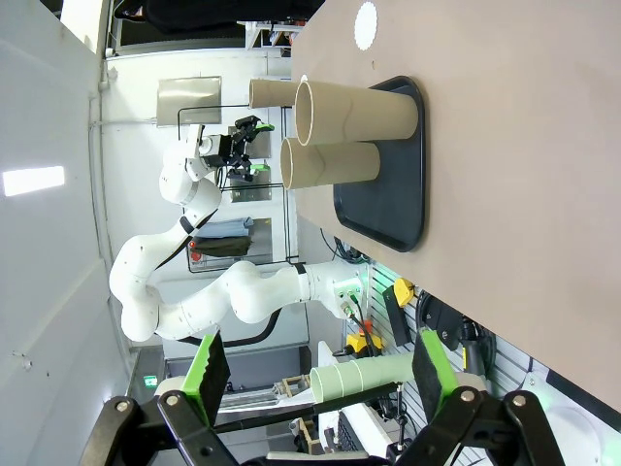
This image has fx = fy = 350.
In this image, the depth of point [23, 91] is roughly 2.04 m.
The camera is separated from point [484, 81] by 0.33 m.
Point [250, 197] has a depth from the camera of 4.21 m.
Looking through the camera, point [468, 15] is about 0.32 m away.
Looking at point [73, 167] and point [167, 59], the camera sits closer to point [73, 167].
